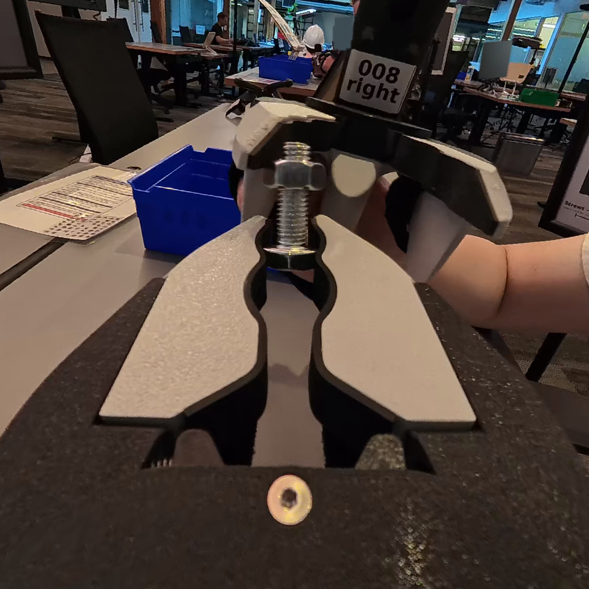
front-most of point (78, 416), point (203, 166): Point (78, 416).
distance from camera to point (482, 95): 383.4 cm.
farther item, point (20, 64) vs point (434, 512): Point (20, 64).
point (259, 444) distance from viewpoint: 30.9 cm.
lens-to-point (295, 436) distance: 32.0 cm.
